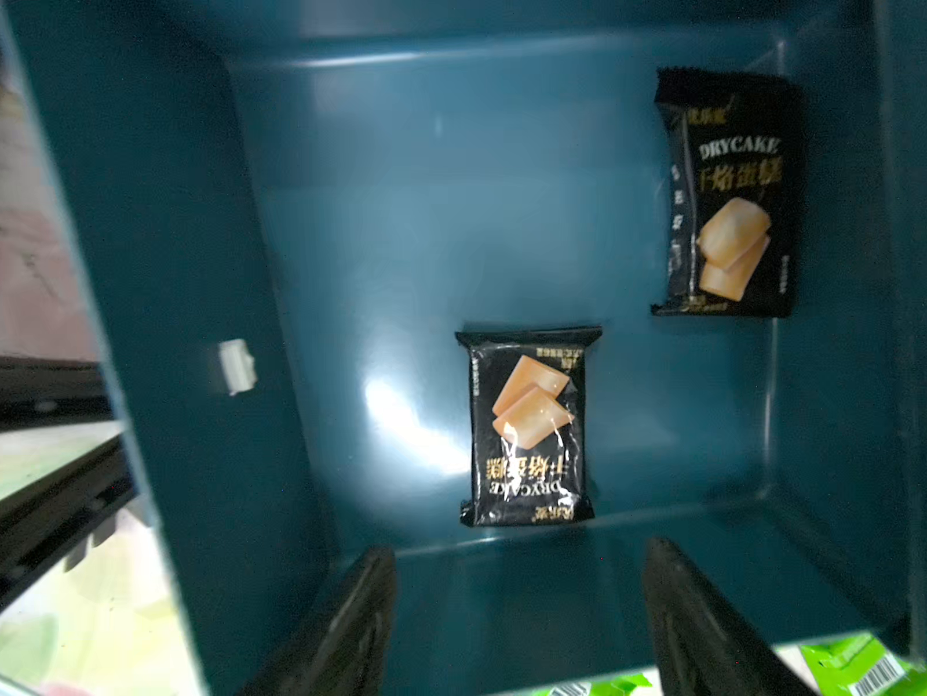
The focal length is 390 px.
How far away is the green packet @ 852,665 from the hand's fingertips?

21.0 cm, roughly.

Is the black packet @ 528,366 less than 10 cm from the gripper's fingertips? Write 1 for yes and 0 for no.

1

